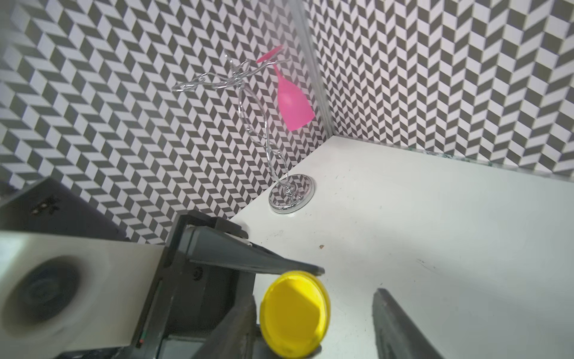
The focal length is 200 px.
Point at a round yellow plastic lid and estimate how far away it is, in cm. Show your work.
Location: (294, 313)
Edge pixels: (259, 315), (329, 315)
Apparent size = 329 - 259 = 70 px
True size ≈ 3.1 cm
Distance = focal length · true size / apparent size = 200 · 3.1 / 70 = 8.9 cm
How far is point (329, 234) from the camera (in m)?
0.466
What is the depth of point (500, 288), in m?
0.295
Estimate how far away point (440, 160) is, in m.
0.532
